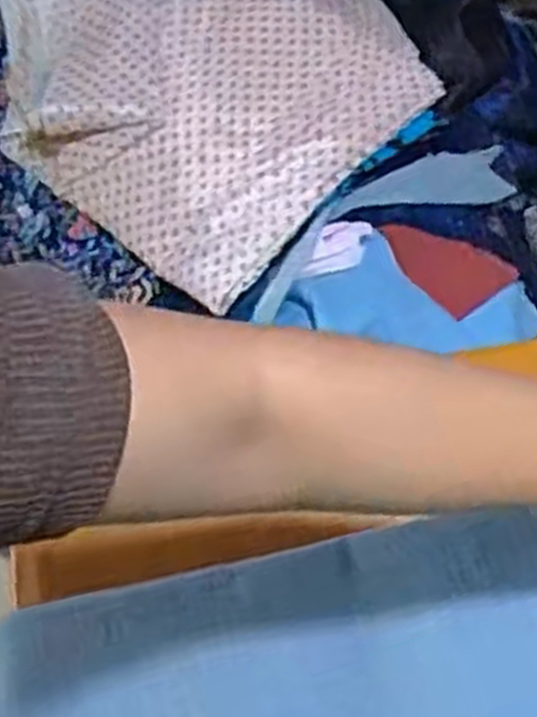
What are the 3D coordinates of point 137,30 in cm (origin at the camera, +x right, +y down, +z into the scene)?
(-13.0, -32.8, 93.2)

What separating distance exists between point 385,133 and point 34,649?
525 millimetres

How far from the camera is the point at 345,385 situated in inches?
12.99

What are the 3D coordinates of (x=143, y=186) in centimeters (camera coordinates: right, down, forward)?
(-11.9, -16.5, 90.3)

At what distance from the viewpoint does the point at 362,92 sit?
2.844 ft

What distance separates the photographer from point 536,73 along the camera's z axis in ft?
3.236

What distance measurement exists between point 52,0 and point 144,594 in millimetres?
662

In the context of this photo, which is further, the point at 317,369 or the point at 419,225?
the point at 419,225

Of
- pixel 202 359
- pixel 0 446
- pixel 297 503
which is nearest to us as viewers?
pixel 0 446

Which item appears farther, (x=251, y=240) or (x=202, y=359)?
(x=251, y=240)

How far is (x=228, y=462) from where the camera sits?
1.071 feet

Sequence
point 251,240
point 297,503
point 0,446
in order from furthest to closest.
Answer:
1. point 251,240
2. point 297,503
3. point 0,446

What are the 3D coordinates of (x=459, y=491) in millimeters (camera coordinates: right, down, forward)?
(72, 49, 358)

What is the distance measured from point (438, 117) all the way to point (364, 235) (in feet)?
0.494

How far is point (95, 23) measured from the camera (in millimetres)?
955

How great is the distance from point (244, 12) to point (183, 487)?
71.5 cm

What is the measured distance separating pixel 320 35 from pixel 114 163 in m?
0.238

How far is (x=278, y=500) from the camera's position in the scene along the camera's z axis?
34.3 cm

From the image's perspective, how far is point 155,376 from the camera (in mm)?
304

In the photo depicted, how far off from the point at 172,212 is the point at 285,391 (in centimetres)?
58.4

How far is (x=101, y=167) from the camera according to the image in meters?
0.921

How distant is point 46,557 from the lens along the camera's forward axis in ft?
2.031

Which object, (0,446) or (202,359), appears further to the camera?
(202,359)
